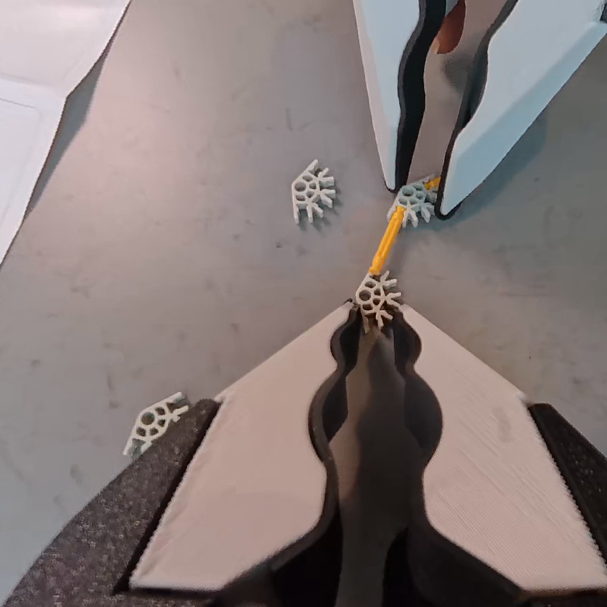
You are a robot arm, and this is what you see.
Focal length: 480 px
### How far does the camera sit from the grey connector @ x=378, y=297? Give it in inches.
6.1

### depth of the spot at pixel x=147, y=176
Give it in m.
0.179

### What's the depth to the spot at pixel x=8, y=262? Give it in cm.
17.2

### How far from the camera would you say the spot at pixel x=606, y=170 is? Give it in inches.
6.5

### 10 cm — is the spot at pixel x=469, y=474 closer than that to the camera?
Yes.

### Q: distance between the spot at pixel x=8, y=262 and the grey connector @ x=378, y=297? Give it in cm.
11.7

